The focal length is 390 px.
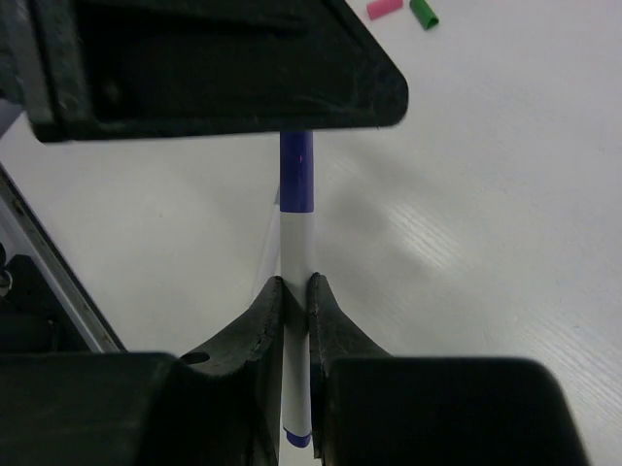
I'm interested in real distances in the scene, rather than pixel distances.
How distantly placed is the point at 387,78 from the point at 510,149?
221 millimetres

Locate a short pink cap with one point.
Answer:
(384, 7)

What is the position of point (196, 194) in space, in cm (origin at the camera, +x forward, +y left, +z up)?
(35.5, 10.8, 3.8)

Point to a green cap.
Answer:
(424,13)

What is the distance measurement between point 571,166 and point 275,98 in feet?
0.851

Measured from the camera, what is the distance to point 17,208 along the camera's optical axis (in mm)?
427

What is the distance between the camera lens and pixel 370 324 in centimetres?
28.7

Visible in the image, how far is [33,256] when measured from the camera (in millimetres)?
398

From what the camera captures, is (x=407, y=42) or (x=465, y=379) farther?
(x=407, y=42)

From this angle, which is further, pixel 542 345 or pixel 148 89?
pixel 542 345

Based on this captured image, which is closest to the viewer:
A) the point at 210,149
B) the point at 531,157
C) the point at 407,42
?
the point at 531,157

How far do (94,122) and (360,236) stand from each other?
245 mm

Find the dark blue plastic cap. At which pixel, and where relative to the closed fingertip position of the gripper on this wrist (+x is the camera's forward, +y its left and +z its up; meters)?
(297, 166), offset (-0.013, 0.000, 0.044)

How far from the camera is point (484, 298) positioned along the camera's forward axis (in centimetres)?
26.7

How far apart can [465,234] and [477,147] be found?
6.8 centimetres

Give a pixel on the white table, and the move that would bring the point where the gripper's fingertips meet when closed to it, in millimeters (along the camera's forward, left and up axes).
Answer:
(467, 193), offset (135, -120, 50)

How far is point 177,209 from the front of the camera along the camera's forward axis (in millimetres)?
359

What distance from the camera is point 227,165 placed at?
1.154 ft

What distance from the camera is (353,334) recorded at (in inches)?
3.48

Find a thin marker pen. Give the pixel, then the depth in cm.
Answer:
[294,247], 13.7 cm

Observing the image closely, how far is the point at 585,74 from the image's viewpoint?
0.904 feet

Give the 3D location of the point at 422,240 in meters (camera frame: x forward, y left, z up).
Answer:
(0.288, -0.082, -0.003)
